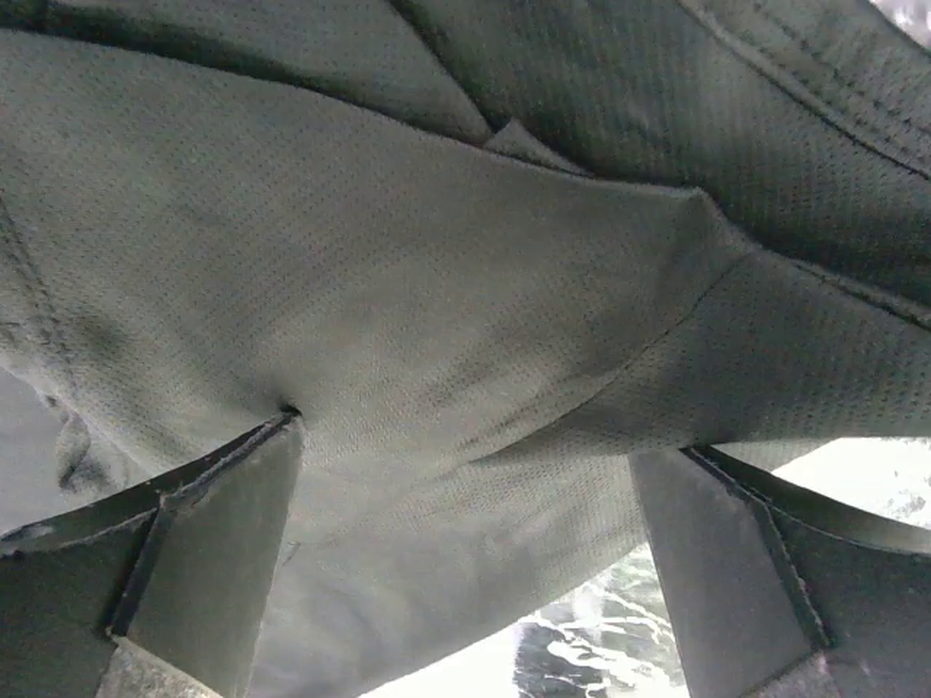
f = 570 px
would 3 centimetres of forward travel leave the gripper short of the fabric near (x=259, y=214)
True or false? False
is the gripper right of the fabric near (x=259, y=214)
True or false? True
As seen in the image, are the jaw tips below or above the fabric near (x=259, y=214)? Below
